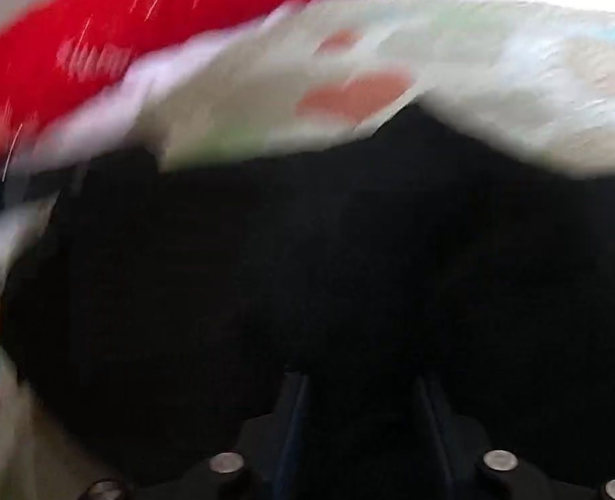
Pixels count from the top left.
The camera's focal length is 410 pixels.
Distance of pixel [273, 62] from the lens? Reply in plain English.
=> The depth is 42.4 centimeters.
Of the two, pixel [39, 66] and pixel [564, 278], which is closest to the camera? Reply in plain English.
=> Pixel [564, 278] is closer to the camera.
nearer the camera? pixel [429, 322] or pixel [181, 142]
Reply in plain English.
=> Pixel [429, 322] is closer to the camera.
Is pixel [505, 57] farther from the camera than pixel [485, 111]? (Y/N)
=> Y
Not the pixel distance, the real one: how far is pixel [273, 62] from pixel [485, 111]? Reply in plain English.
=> About 26.2 centimeters.
